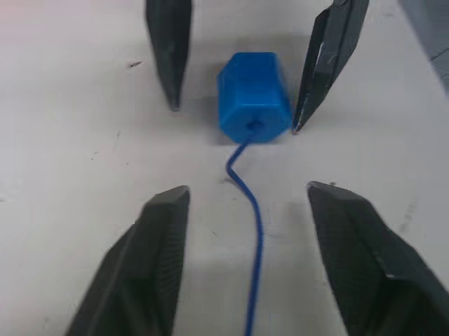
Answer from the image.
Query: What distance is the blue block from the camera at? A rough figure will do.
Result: Approximately 4 inches.
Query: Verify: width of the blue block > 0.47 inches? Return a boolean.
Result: True
